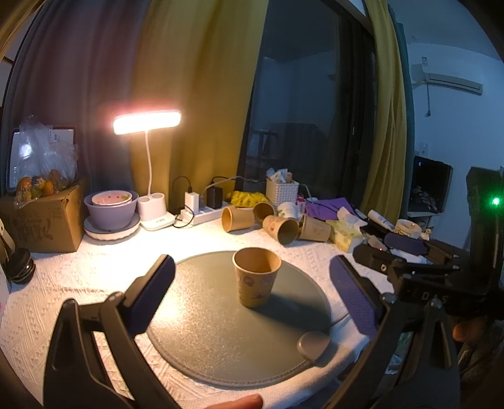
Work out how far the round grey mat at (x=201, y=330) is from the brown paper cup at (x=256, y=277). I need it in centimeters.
roughly 11.1cm
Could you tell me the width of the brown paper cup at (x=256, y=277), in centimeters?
roughly 6.0cm
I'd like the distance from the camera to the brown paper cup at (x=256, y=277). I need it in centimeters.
roughly 24.6cm
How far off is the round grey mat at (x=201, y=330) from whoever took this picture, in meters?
roughly 0.222m
